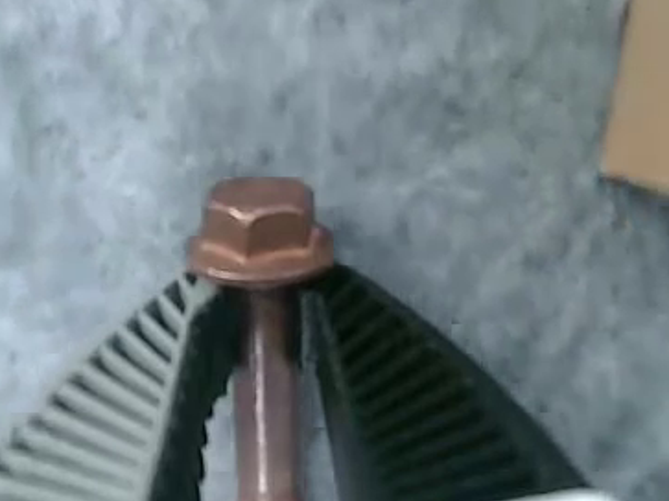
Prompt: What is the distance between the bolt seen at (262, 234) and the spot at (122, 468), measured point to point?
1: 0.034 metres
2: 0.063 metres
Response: 1

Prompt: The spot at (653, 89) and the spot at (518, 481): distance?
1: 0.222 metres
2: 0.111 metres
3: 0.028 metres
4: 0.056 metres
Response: 4

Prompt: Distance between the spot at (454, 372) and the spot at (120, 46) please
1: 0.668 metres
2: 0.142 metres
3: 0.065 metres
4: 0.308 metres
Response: 3

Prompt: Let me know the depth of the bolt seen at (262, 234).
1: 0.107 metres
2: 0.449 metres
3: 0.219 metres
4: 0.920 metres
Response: 1

